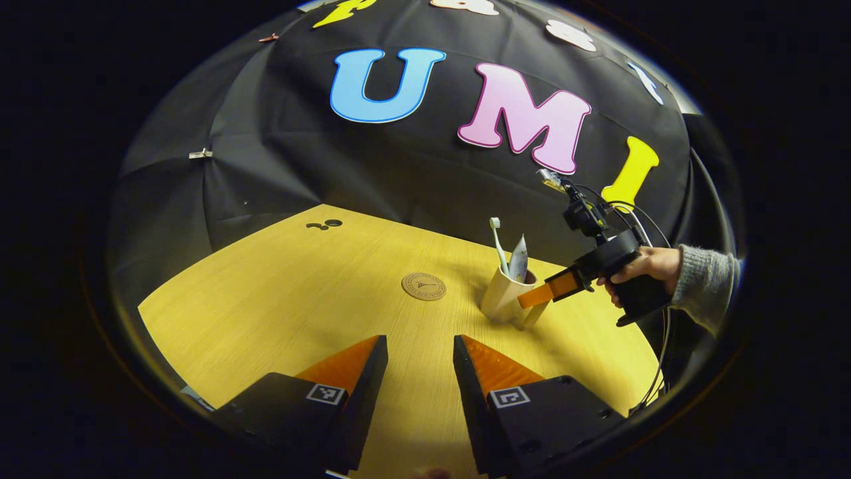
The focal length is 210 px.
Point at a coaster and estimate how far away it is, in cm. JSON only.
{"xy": [423, 286], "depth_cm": 42.9}
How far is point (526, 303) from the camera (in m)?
0.319
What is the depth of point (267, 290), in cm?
29.1
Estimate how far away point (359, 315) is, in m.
0.312
